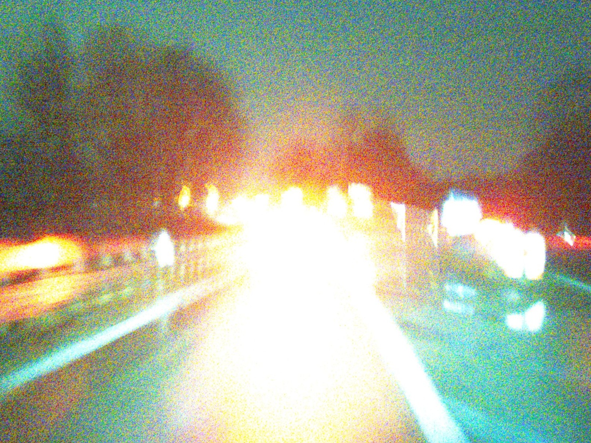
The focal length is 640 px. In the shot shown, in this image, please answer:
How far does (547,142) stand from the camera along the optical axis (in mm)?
17697

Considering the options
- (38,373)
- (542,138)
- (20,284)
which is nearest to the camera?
(38,373)

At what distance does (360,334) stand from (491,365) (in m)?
2.32

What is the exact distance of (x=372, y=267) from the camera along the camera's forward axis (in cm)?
6243

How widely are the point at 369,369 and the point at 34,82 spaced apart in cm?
2795

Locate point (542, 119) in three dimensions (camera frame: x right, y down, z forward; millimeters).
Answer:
(6989, -2746, 17755)

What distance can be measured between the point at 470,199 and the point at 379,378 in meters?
27.0

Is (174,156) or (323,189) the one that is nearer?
(174,156)

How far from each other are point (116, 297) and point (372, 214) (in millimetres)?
50539

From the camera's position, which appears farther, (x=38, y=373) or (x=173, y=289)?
(x=173, y=289)

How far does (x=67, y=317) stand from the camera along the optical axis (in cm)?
1074

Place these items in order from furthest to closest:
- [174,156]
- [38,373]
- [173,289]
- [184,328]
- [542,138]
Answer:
[174,156]
[542,138]
[173,289]
[184,328]
[38,373]

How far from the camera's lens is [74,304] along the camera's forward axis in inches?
435

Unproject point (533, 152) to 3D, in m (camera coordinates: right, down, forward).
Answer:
(6.79, -1.87, 17.92)

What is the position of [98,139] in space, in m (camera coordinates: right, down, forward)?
(-8.84, -3.51, 29.38)

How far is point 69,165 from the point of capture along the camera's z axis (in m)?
31.6

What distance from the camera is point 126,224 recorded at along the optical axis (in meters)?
32.3

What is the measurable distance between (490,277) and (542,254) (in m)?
2.78

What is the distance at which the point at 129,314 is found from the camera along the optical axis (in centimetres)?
1120

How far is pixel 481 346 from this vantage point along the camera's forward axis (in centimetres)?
800

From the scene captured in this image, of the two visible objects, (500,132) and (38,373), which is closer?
(38,373)

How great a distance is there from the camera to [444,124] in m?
32.2

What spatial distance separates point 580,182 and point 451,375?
12.9 metres
